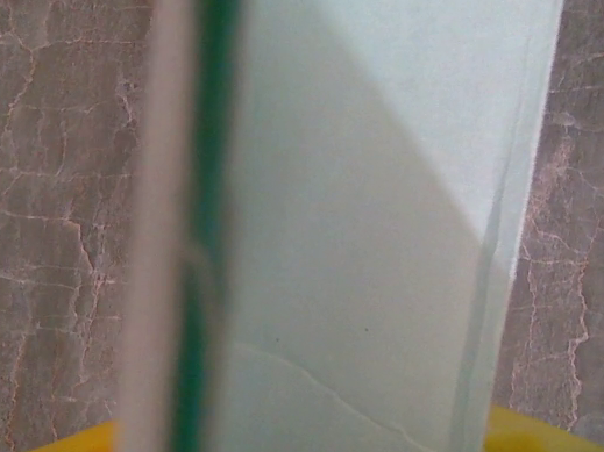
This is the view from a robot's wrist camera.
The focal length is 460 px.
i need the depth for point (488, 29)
Its depth is about 5.4 cm.

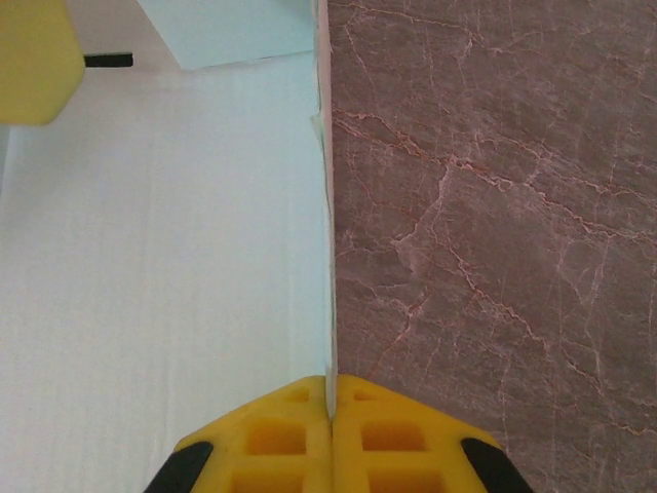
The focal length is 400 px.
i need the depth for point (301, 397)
Its depth is about 8.0 cm.

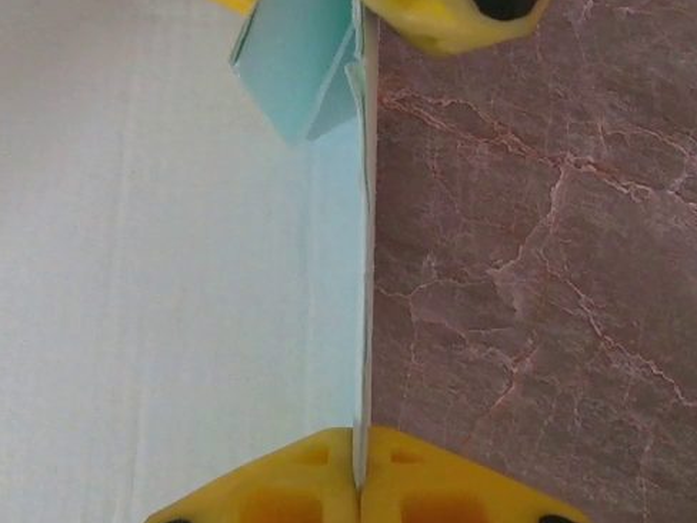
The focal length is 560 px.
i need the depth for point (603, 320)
Its depth is about 14.7 cm.

